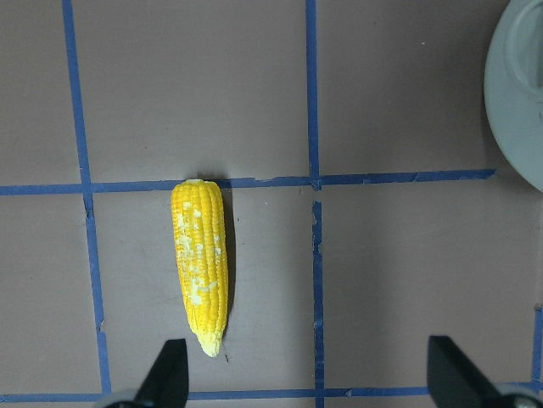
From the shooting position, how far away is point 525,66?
36.7 cm

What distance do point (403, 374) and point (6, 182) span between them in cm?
47.7

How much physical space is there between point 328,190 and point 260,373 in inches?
8.62

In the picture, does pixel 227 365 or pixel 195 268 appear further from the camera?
pixel 227 365

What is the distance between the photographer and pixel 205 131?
0.402 m

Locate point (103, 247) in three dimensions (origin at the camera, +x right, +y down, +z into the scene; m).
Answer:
(-0.185, 0.048, 0.422)

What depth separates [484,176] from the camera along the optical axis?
0.404 m

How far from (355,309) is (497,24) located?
321mm

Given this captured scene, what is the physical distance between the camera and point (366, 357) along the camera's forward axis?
1.430 feet

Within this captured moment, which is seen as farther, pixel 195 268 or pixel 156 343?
pixel 156 343

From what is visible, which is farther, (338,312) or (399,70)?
(338,312)

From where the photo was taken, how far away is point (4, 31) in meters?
0.388

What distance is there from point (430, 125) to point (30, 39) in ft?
1.345

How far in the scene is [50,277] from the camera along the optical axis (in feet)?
1.403

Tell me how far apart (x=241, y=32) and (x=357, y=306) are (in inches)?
12.14

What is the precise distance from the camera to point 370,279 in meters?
0.422

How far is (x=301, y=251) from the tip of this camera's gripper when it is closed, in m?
0.260

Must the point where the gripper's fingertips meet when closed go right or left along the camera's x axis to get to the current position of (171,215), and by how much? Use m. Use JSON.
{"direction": "left", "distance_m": 0.114}

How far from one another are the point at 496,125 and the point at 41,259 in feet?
1.602

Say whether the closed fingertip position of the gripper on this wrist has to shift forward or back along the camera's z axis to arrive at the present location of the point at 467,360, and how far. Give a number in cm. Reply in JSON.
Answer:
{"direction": "back", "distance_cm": 3.6}

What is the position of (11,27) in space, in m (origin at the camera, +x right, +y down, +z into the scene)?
(-0.263, -0.175, 0.388)

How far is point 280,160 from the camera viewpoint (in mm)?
405

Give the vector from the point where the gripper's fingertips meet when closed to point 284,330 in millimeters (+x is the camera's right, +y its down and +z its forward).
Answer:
(-2, 82, 273)

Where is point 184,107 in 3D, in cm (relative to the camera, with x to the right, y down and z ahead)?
(-9.2, -9.7, 39.8)

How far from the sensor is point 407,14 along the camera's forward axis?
0.381 meters
